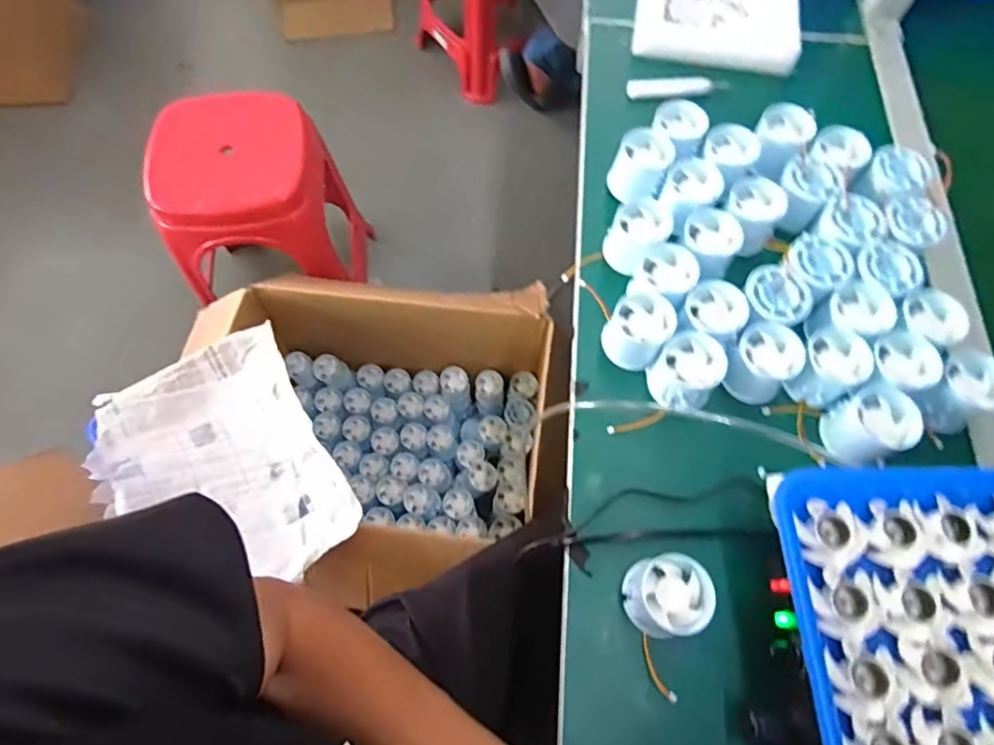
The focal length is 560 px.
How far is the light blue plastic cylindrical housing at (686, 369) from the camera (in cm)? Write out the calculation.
Edge pixels: (712, 337), (661, 407)
True size ≈ 7.5 cm
Apparent size = sqrt((712 - 661)^2 + (407 - 337)^2) = 87 px
Distance from the camera = focal length * true size / apparent size = 560 * 7.5 / 87 = 48.3 cm
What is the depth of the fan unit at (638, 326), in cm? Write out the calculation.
Edge pixels: (661, 295), (614, 365)
True size ≈ 7.5 cm
Apparent size = sqrt((661 - 614)^2 + (365 - 295)^2) = 84 px
Distance from the camera = focal length * true size / apparent size = 560 * 7.5 / 84 = 50.0 cm
